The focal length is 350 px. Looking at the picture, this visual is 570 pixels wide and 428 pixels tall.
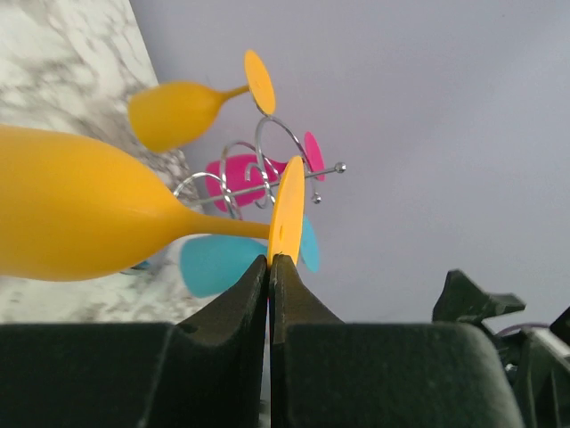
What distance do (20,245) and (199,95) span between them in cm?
31.0

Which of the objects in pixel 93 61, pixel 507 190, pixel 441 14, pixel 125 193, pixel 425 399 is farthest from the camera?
pixel 507 190

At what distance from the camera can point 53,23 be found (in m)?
0.448

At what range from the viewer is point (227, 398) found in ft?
0.185

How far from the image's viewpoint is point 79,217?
0.153 meters

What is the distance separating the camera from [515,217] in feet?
1.967

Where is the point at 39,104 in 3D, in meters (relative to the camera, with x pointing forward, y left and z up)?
(0.401, 0.289, 0.132)

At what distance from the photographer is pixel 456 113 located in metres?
0.581

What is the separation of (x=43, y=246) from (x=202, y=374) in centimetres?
15.0

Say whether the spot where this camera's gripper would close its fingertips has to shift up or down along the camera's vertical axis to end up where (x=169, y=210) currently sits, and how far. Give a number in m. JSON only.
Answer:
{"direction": "up", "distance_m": 0.022}

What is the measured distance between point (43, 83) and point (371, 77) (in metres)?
0.483

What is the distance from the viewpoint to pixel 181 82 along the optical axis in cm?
42.5

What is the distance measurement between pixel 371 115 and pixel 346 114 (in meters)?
0.046

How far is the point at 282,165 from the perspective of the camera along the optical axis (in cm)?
52.8

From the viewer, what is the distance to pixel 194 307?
0.588m

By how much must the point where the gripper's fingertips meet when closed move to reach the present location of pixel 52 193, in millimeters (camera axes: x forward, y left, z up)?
(2, 96, 29)

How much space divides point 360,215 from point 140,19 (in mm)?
566

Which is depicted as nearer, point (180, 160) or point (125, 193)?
point (125, 193)

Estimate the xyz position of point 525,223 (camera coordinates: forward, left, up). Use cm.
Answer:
(59.9, -41.0, -0.8)

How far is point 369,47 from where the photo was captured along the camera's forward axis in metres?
0.589

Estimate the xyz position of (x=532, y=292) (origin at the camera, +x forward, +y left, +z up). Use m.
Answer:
(0.630, -0.445, -0.133)

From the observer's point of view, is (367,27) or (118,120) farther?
(367,27)

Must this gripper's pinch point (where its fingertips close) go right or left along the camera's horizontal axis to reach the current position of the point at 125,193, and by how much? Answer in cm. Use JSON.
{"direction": "left", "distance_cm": 6.8}

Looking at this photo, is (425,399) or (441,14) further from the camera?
(441,14)

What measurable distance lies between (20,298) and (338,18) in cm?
59.8

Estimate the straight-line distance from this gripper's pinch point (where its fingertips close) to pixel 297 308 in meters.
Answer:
0.063

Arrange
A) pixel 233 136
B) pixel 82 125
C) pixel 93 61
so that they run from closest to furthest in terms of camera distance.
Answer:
pixel 82 125
pixel 93 61
pixel 233 136
